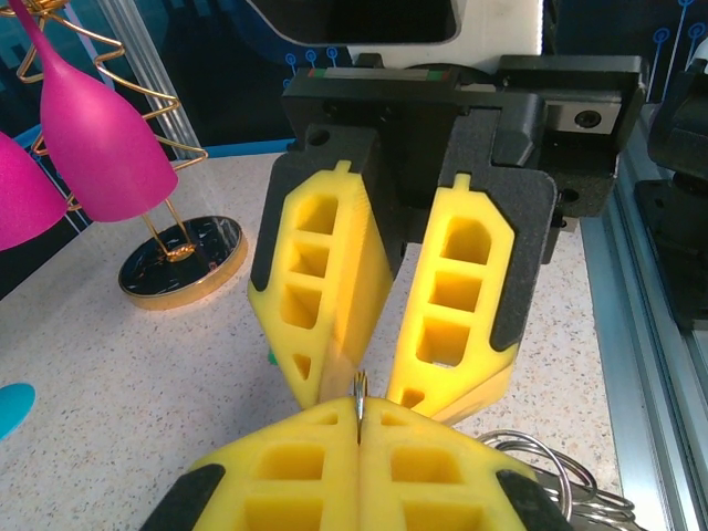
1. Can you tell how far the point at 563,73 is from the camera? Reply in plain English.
Looking through the camera, the point at 563,73 is about 0.108 m away.
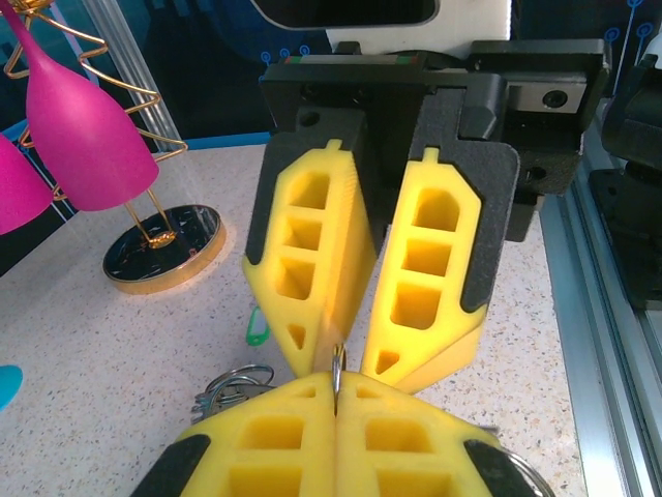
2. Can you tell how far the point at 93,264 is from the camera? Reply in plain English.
Looking through the camera, the point at 93,264 is about 0.543 m away.
